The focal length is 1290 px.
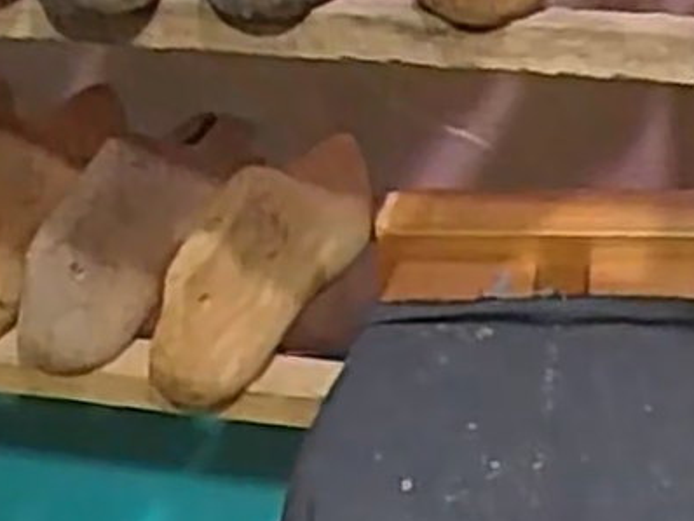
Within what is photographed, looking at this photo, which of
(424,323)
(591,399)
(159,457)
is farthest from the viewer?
(159,457)

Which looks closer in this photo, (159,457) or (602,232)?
(602,232)

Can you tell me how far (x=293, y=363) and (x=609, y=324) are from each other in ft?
0.541

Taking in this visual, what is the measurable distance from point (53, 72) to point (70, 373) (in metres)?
0.304

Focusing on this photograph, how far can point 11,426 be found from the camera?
3.425 ft

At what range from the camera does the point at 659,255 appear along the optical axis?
0.681 m

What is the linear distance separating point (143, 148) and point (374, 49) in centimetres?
23.0

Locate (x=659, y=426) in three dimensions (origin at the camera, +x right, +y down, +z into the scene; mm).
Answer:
(143, 76, 576)

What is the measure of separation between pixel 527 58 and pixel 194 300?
0.694ft

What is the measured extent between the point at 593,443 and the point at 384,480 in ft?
0.315

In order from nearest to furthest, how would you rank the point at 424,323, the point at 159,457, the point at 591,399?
1. the point at 591,399
2. the point at 424,323
3. the point at 159,457

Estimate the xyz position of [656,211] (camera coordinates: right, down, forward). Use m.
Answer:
(0.169, -0.027, 0.695)

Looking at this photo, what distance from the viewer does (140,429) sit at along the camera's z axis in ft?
3.389

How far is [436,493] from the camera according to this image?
0.564 metres

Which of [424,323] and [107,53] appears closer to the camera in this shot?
[424,323]

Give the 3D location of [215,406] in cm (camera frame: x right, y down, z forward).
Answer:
(-6.6, 7.4, 66.4)

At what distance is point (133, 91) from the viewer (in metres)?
0.911

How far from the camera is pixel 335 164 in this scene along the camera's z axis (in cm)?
80.6

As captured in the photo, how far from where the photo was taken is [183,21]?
0.564m

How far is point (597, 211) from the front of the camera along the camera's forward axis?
2.301 feet

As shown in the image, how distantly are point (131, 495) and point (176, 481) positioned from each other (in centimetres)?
3.3

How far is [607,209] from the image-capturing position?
700 millimetres

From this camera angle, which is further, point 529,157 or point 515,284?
point 529,157
